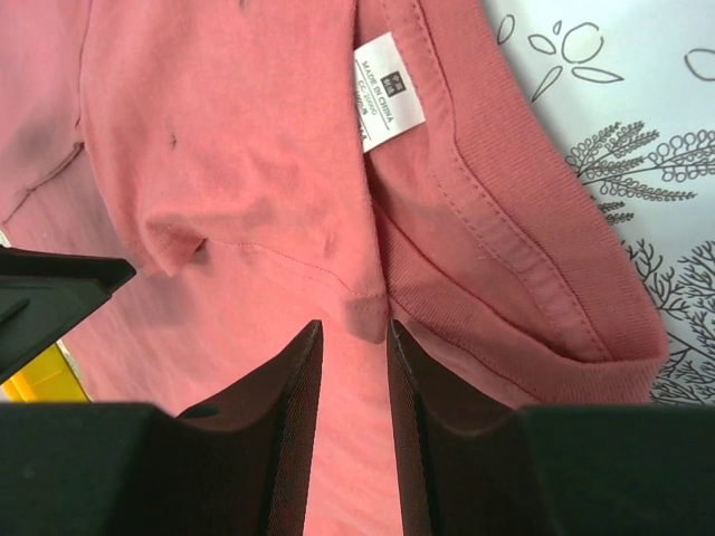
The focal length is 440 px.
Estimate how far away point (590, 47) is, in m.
0.09
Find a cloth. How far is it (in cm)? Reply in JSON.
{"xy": [219, 170], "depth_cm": 18.0}
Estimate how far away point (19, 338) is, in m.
0.22
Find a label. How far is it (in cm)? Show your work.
Position in the image: (388, 106)
Endpoints: (359, 46), (395, 136)
Apparent span = √((395 - 359)² + (136 - 46)²) = 97 px
Actual span ≈ 2.6 cm
Depth = focal length × actual span / apparent span = 440 × 2.6 / 97 = 11.8 cm
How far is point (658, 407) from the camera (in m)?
0.03
